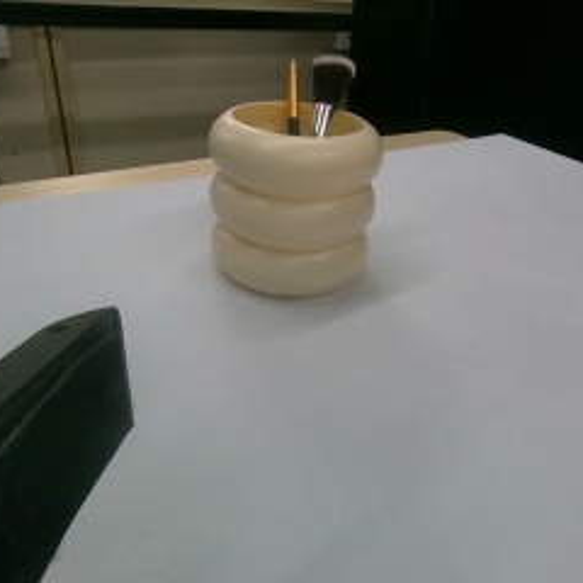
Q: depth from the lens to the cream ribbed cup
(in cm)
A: 28.2 cm.
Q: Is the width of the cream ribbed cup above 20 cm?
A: No.
